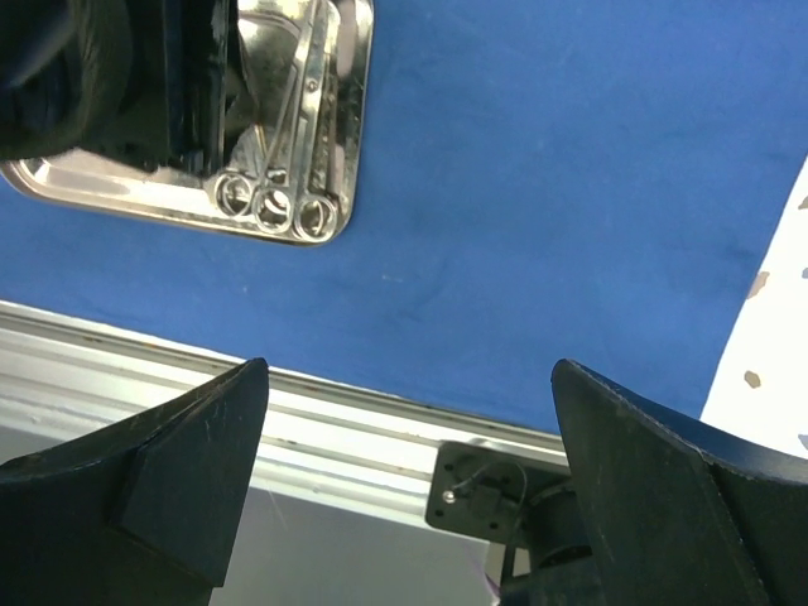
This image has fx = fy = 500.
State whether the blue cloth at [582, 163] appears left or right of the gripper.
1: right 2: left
1
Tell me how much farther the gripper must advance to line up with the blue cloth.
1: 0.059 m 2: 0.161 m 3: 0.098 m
2
